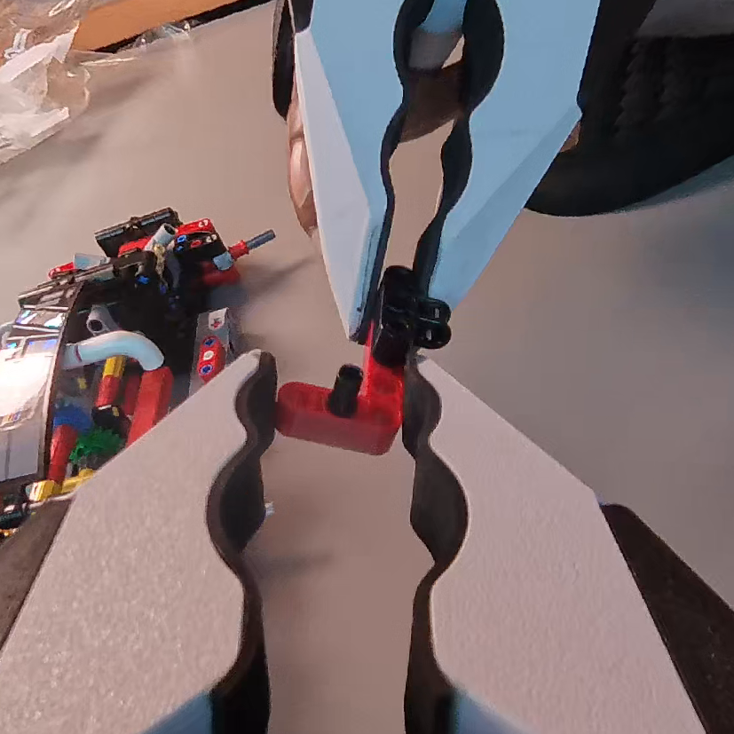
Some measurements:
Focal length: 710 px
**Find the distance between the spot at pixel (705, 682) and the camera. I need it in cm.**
7.0 centimeters

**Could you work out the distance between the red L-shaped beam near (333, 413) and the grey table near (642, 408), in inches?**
5.5 inches

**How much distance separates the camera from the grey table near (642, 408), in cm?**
23.2 centimeters

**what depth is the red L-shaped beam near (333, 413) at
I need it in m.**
0.130 meters

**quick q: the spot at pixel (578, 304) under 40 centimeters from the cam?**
Yes

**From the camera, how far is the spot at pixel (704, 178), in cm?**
30.4 centimeters

